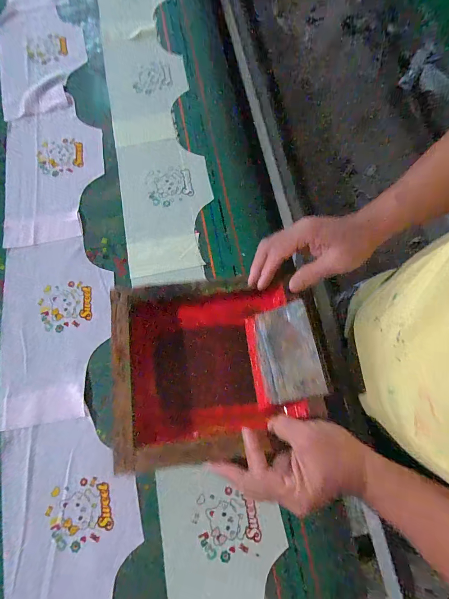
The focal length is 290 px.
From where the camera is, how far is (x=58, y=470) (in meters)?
0.39

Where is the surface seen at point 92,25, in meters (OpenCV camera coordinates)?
(-0.287, -0.598, 0.642)

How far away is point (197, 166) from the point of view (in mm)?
519

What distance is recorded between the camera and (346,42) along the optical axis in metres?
0.29

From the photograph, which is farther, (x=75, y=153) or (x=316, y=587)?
(x=75, y=153)

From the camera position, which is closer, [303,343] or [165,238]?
[303,343]

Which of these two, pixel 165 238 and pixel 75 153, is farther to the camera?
pixel 75 153

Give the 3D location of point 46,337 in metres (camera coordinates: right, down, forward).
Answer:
(-0.266, 0.057, 0.440)

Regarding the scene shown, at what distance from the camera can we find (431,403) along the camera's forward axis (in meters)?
0.28

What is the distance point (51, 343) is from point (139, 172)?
12.41 inches

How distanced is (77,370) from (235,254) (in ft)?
0.97

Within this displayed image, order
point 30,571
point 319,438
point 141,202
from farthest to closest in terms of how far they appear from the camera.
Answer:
point 141,202 > point 30,571 > point 319,438

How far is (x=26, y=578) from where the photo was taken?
359mm

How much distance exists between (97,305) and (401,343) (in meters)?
0.41

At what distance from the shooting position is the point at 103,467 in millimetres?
389

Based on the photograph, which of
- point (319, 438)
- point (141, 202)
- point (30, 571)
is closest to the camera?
point (319, 438)

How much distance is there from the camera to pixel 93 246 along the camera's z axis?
1.574ft

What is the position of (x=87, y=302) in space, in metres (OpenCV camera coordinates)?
(-0.210, 0.005, 0.452)

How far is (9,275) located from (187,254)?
0.28 metres

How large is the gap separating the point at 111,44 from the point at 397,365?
0.78m

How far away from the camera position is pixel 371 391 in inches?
14.40

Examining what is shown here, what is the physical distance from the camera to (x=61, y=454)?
39.5cm

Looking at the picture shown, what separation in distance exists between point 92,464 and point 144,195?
0.42 metres
